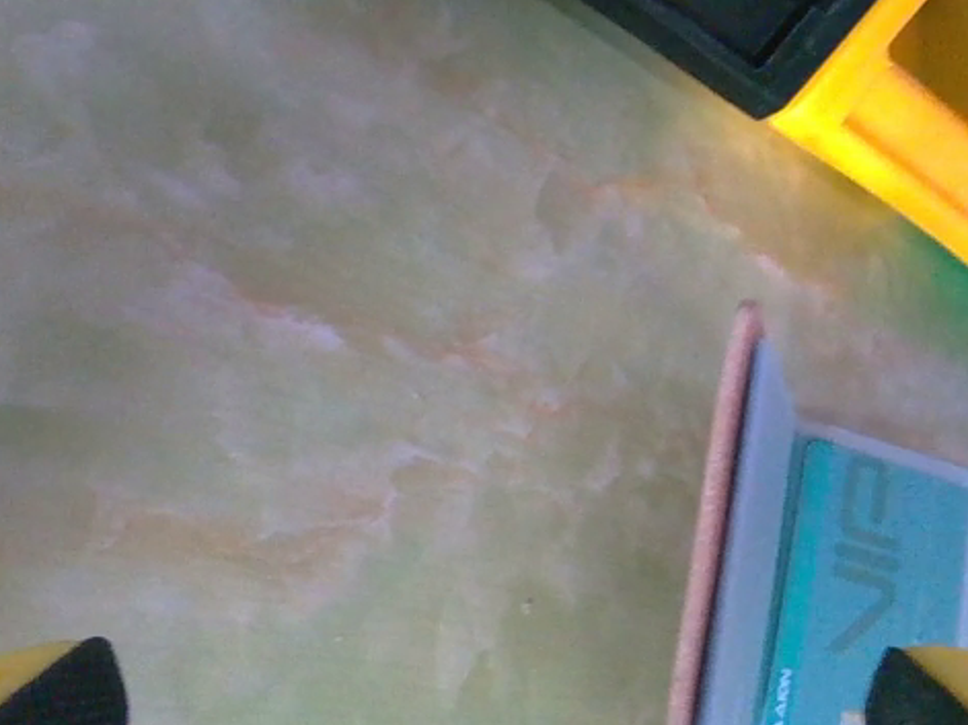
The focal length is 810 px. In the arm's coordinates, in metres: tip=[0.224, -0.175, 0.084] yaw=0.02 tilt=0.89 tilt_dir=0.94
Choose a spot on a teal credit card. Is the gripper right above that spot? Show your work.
Teal credit card: pixel (882, 528)
Going straight down, the gripper lands at: (275, 587)
Gap right in the image ~ 0.168 m
Gap up in the image ~ 0.011 m
Image right, in the arm's axes = (cos(yaw), sin(yaw)) = (cos(0.02), sin(0.02)) = (1.000, 0.020)
Image up, in the arm's axes = (-sin(yaw), cos(yaw)) = (-0.020, 1.000)
Move = gap right * image right + gap up * image up = 0.168 * (1.000, 0.020) + 0.011 * (-0.020, 1.000) = (0.168, 0.014) m
Goal = tip + move = (0.224, -0.175) + (0.168, 0.014) = (0.392, -0.161) m
Length of the move = sqrt(0.168**2 + 0.014**2) = 0.169 m
Lined up (within 0.02 m)? 0.169 >= 0.02, so no
